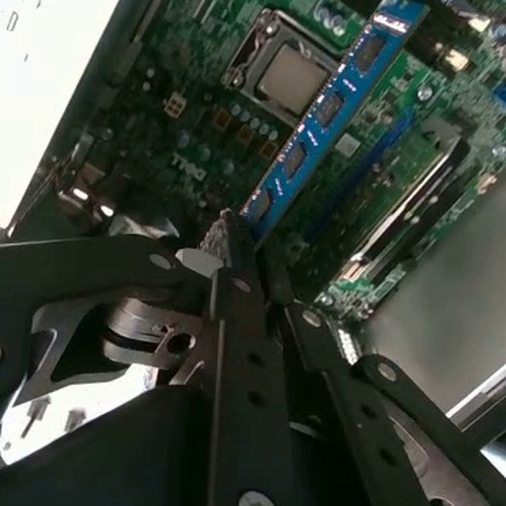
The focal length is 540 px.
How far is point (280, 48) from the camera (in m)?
0.321
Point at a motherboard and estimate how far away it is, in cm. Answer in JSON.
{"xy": [193, 89], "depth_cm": 33.9}
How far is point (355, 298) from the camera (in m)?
0.415
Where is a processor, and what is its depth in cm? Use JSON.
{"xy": [286, 71], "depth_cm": 32.7}
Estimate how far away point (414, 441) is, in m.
0.108
